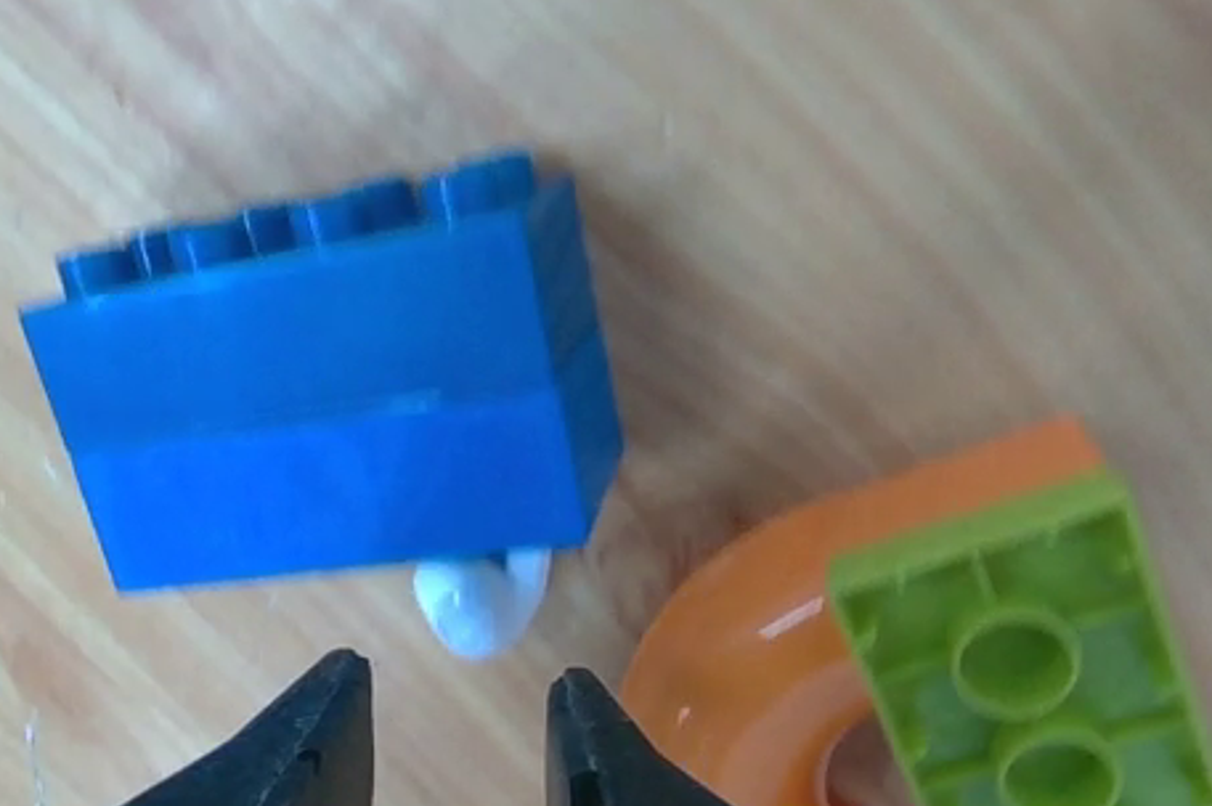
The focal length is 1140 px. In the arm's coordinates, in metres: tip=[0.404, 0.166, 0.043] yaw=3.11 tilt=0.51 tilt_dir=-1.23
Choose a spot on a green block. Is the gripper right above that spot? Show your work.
Green block: at (1001, 616)
Where the gripper would land: (472, 644)
Gap right in the image ~ 0.063 m
Gap up in the image ~ 0.019 m
Image right, in the arm's axes = (cos(yaw), sin(yaw)) = (cos(3.11), sin(3.11)) = (-1.000, 0.032)
Image up, in the arm's axes = (-sin(yaw), cos(yaw)) = (-0.032, -1.000)
Move = gap right * image right + gap up * image up = 0.063 * (-1.000, 0.032) + 0.019 * (-0.032, -1.000) = (-0.064, -0.017) m
Target = tip + move = (0.404, 0.166) + (-0.064, -0.017) = (0.340, 0.149) m
Distance to move = sqrt((-0.064)**2 + (-0.017)**2) = 0.066 m
Lined up (within 0.02 m)? 0.066 >= 0.02, so no
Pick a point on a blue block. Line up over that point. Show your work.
Blue block: at (319, 361)
Where the gripper would land: (472, 644)
Gap right in the image ~ -0.013 m
Gap up in the image ~ 0.044 m
Image right, in the arm's axes = (cos(yaw), sin(yaw)) = (cos(3.11), sin(3.11)) = (-1.000, 0.032)
Image up, in the arm's axes = (-sin(yaw), cos(yaw)) = (-0.032, -1.000)
Move = gap right * image right + gap up * image up = -0.013 * (-1.000, 0.032) + 0.044 * (-0.032, -1.000) = (0.012, -0.044) m
Target = tip + move = (0.404, 0.166) + (0.012, -0.044) = (0.416, 0.122) m
Distance to move = sqrt(0.012**2 + (-0.044)**2) = 0.046 m
Lined up to begin with (within 0.02 m)? 0.046 >= 0.02, so no
